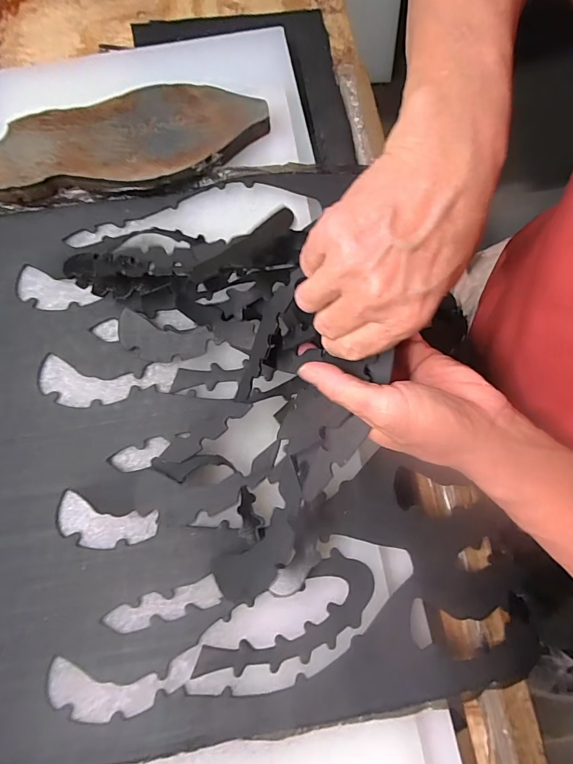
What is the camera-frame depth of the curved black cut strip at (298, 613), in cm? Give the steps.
Edge pixels: (192, 694), (383, 559)
Real size across the view ≈ 18.8 cm
Apparent size = √((383 - 192)² + (694 - 559)²) = 234 px
Focal length ≈ 410 px
Depth = focal length × real size / apparent size = 410 × 18.8 / 234 = 32.9 cm
